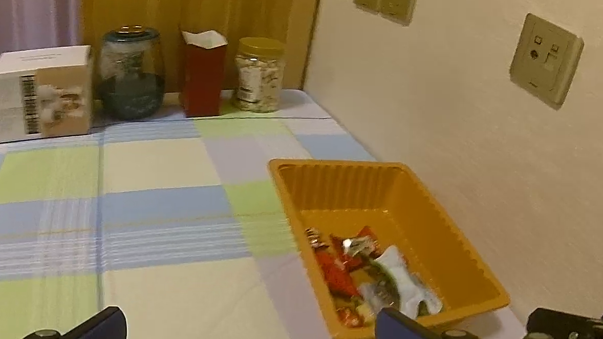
More than 5 cm wide: is that true of the nut jar?

yes

Determine whether the white box or the red carton is closer to the camera.

the white box

camera to the separate outlet plate distance pls
In centimetres, please.

30.5 cm

What's the depth of the tablecloth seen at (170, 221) in this frame in centimetres?

46.8 cm

